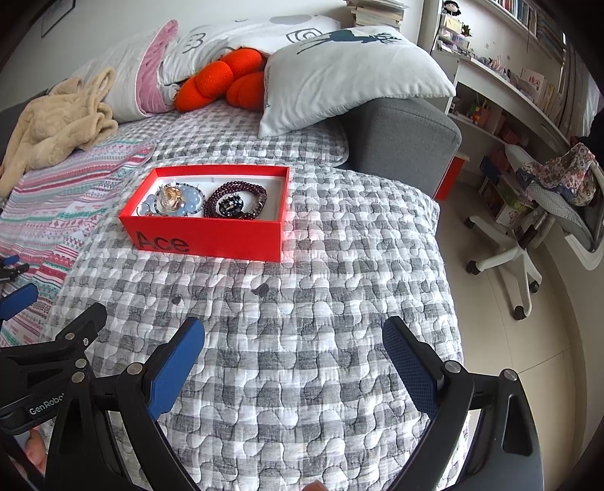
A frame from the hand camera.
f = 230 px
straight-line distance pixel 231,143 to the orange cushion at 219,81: 33 cm
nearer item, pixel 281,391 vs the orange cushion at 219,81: Pixel 281,391
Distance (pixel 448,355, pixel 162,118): 102 cm
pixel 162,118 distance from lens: 66 cm
